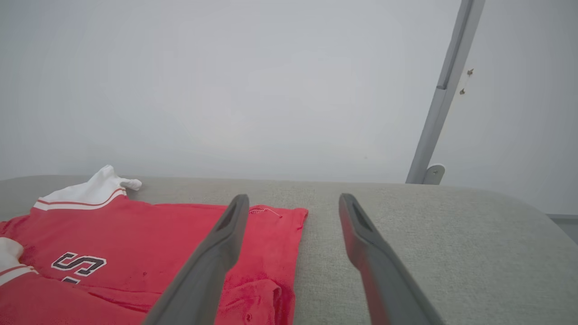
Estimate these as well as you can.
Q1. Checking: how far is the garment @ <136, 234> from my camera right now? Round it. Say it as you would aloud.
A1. Twenty-eight centimetres.

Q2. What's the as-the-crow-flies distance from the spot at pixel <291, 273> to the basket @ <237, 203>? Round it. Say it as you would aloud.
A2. Not in frame.

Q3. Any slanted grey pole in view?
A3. Yes.

